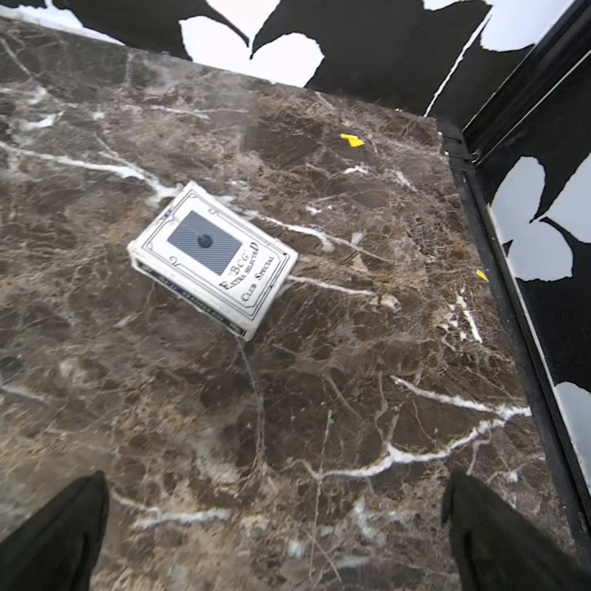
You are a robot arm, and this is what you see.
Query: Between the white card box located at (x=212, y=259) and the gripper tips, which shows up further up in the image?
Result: the white card box located at (x=212, y=259)
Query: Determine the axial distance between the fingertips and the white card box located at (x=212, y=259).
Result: about 14.2 cm
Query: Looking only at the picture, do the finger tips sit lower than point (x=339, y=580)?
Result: no
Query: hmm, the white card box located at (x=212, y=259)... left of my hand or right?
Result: left
